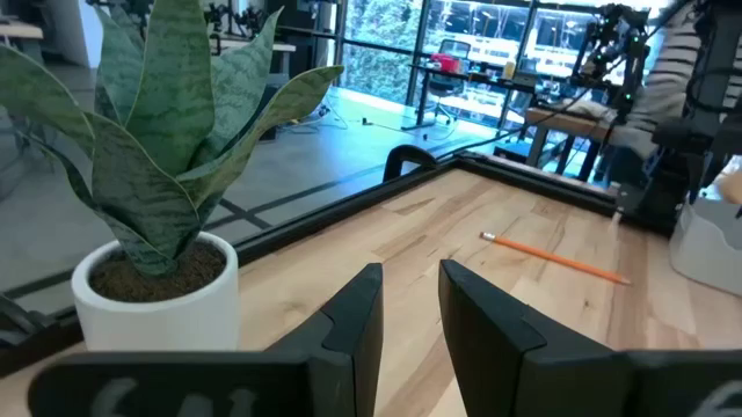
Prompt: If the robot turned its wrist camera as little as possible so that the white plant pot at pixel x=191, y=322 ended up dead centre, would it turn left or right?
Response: left

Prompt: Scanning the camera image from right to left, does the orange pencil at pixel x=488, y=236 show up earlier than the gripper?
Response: yes

